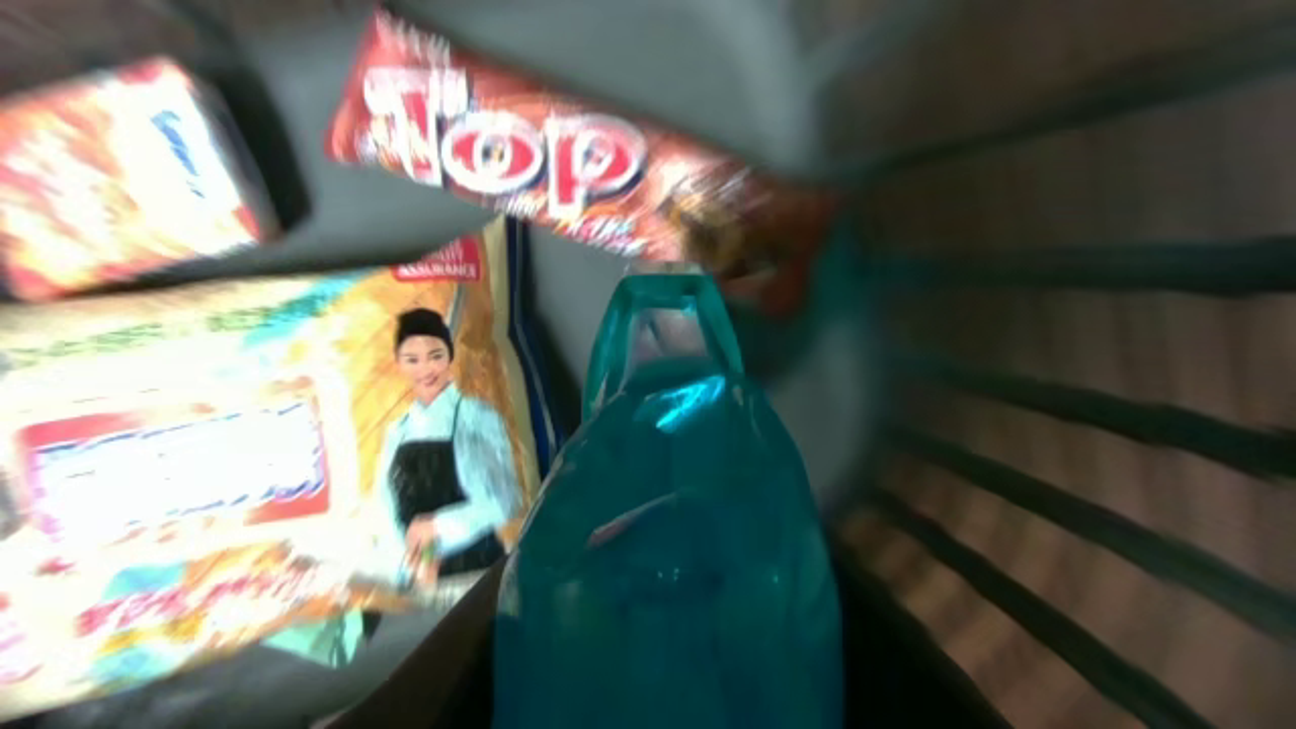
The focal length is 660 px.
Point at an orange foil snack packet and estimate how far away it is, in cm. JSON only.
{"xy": [132, 193], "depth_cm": 19.5}
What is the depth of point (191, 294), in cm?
19.5
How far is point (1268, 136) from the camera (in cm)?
10.9
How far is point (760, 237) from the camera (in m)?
0.232
